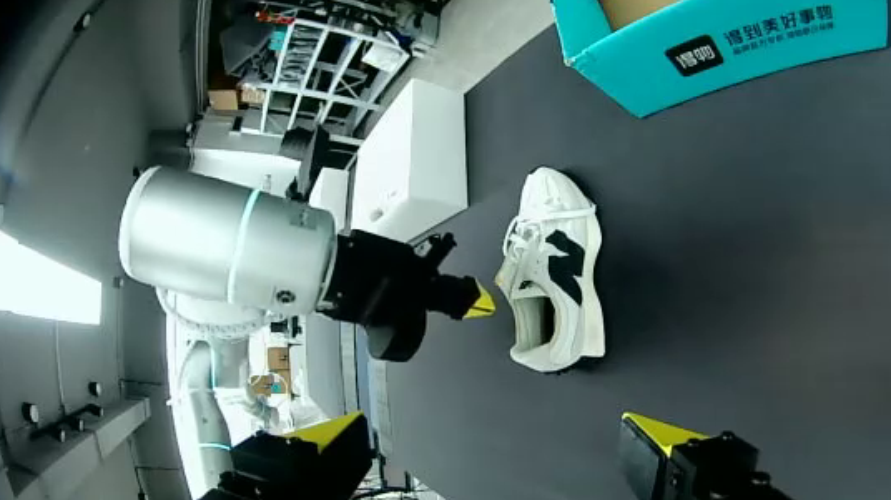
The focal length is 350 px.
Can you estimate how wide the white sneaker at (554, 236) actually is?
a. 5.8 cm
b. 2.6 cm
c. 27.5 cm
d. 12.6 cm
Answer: d.
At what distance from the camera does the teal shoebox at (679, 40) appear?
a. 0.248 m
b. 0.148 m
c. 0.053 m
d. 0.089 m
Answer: a.
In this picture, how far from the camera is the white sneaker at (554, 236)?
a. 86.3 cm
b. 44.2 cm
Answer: b.
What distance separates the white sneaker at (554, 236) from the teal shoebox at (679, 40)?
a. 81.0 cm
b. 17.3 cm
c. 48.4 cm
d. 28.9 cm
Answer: d.
